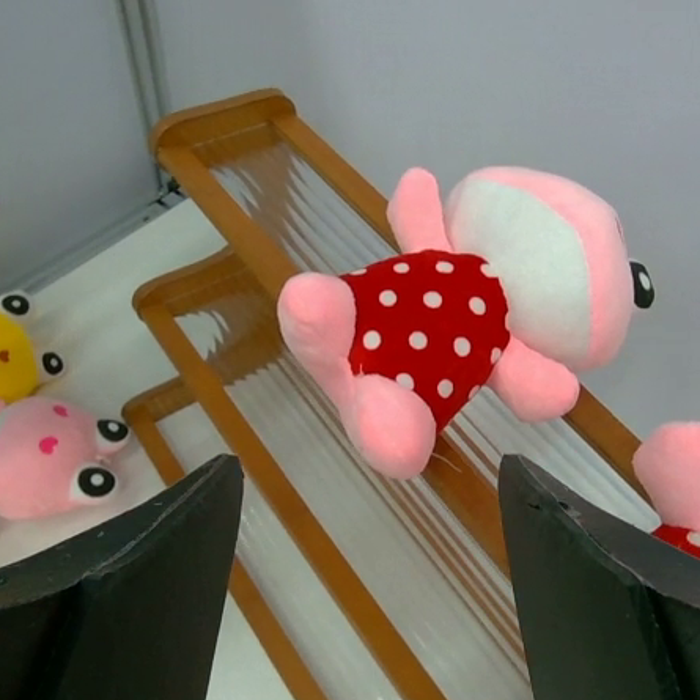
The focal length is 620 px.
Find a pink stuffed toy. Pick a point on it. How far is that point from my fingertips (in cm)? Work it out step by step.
Where the fingertips would meet: at (369, 466), depth: about 14.9 cm
Pink stuffed toy: at (513, 290), depth: about 27.3 cm
Ahead = object depth - fingertip depth = 27.3 - 14.9 = 12.4 cm
Right of the fingertips: about 6.0 cm
Down from the fingertips: about -6.1 cm
Total distance = sqrt(ahead^2 + right^2 + down^2) = sqrt(12.4^2 + 6.0^2 + (-6.1)^2) = 15.1 cm
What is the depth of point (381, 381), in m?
0.249
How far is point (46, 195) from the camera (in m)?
0.727
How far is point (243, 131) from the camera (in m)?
0.436
